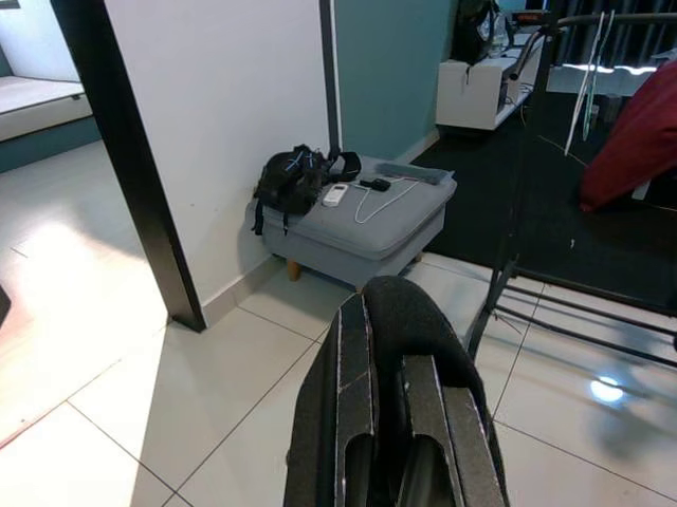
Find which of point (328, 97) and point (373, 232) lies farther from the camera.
point (328, 97)
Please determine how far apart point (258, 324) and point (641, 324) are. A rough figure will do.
105 centimeters
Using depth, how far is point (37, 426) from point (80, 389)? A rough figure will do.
11 centimeters
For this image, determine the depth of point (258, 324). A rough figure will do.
125 centimeters
